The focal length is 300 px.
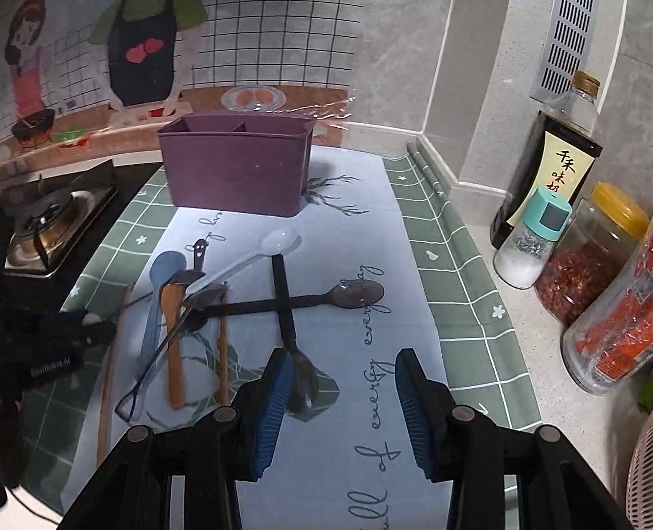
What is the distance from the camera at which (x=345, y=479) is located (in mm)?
164

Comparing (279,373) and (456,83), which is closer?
(279,373)

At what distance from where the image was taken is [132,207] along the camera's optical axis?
355 mm

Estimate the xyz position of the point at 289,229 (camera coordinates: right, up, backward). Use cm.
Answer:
(-4.3, 4.1, -34.6)

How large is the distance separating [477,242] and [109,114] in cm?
72.8

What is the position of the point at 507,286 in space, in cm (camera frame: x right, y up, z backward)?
(21.5, -2.4, -31.5)

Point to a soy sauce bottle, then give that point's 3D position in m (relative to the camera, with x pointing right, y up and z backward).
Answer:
(557, 161), at (0.259, 0.122, -0.255)

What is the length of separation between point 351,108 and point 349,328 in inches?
16.05

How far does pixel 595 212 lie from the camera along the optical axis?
8.73 inches

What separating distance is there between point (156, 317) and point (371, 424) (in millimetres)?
208

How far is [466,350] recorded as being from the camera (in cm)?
24.4

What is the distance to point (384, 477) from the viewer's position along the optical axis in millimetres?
166

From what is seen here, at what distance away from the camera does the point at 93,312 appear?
23.5 centimetres

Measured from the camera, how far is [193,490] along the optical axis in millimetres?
47

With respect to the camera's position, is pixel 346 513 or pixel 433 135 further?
pixel 433 135

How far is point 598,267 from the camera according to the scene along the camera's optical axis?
23.5 cm

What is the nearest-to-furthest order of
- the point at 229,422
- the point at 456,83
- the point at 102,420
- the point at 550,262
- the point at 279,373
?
the point at 229,422
the point at 279,373
the point at 102,420
the point at 550,262
the point at 456,83

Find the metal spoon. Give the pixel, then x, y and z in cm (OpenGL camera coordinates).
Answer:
(304,377), at (-1.7, -8.5, -21.8)

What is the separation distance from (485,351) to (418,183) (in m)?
0.30
